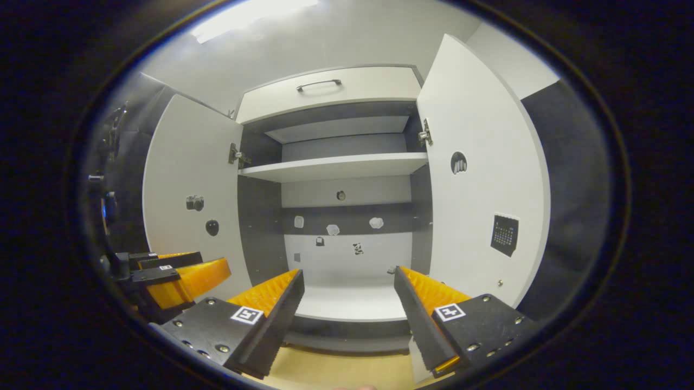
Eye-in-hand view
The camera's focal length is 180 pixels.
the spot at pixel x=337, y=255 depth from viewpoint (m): 0.628
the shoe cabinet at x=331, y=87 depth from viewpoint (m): 0.346
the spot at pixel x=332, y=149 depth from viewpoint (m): 0.621
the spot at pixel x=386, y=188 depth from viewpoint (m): 0.615
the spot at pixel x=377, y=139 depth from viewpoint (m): 0.612
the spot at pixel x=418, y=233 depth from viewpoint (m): 0.513
